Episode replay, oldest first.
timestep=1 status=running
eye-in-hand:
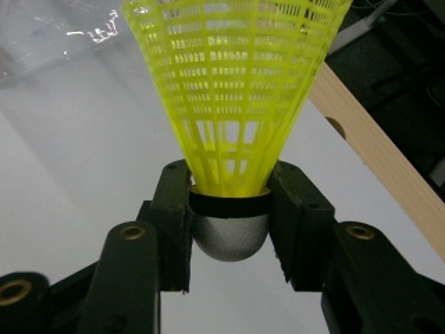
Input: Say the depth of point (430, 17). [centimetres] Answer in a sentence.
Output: It's roughly 161.3cm from the lens.
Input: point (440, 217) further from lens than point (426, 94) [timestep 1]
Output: No.
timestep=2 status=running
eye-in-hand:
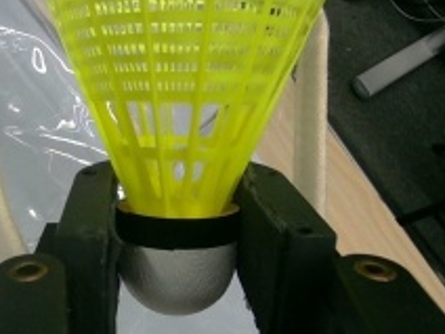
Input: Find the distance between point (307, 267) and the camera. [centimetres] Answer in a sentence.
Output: The camera is 7.6cm from point (307, 267).
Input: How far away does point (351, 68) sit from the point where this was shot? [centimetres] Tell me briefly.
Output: 143.4cm.
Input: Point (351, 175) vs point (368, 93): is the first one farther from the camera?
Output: No.
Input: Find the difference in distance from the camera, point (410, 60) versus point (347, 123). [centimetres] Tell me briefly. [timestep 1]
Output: Roughly 114.8cm.
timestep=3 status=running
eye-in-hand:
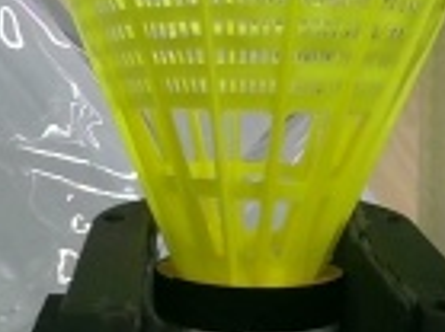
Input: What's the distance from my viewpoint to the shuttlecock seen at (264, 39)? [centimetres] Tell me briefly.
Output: Somewhere near 7.5cm.
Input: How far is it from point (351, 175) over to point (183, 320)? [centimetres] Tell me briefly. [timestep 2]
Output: 21.3cm
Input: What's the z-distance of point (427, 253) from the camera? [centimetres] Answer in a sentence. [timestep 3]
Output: It's about 8.8cm away.
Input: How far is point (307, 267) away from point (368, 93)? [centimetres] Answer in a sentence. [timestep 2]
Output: My estimate is 139.5cm.
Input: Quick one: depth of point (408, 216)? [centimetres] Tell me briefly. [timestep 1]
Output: Close to 38.9cm.
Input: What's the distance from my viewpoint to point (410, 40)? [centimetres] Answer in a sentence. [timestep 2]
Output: I'd say 158.8cm.
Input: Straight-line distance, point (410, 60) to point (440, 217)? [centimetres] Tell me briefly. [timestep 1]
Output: Estimated: 145.5cm.
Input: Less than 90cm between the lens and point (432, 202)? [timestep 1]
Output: Yes.
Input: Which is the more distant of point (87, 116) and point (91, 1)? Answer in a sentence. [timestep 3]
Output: That would be point (87, 116).
